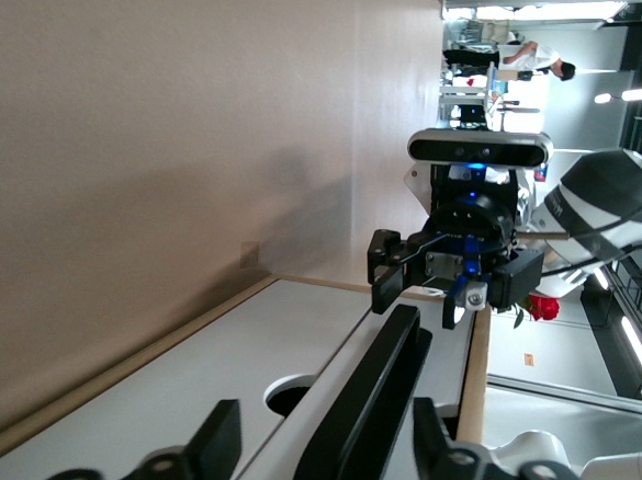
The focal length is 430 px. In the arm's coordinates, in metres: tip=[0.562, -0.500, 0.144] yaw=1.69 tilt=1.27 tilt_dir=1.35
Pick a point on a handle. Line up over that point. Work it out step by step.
Handle: at (378, 381)
Spot straight below the gripper: (49, 349)
Offset right in the image ≈ 0.037 m
Offset up in the image ≈ -0.010 m
Image right, in the arm's axes = (cos(yaw), sin(yaw)) = (cos(1.69), sin(1.69)) = (-0.119, 0.993)
Image up, in the arm's axes = (-sin(yaw), cos(yaw)) = (-0.993, -0.119)
Move = offset right * image right + offset up * image up = 0.037 * (-0.119, 0.993) + (-0.010) * (-0.993, -0.119) = (0.006, 0.038) m
Goal = tip + move = (0.562, -0.500) + (0.006, 0.038) = (0.568, -0.462) m
Length of the move = sqrt(0.006^2 + 0.038^2) = 0.038 m
Lined up to begin with (within 0.02 m)? 0.038 >= 0.02, so no
